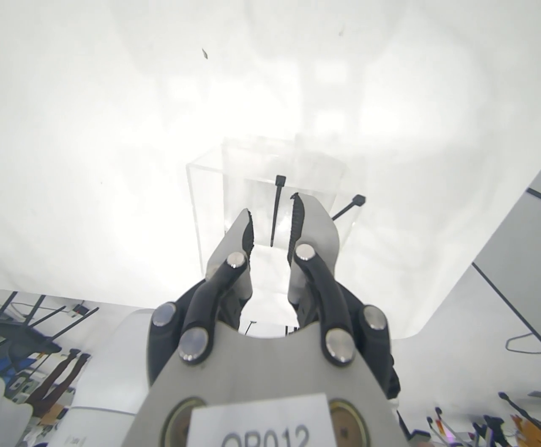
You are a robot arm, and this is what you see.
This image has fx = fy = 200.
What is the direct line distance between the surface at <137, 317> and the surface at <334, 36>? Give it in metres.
0.667m
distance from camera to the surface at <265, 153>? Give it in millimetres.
128mm
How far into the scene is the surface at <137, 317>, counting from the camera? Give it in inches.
19.6in
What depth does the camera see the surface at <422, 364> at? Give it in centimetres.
174.3cm
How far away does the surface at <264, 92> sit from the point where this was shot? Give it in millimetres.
108mm
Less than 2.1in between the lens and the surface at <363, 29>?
no
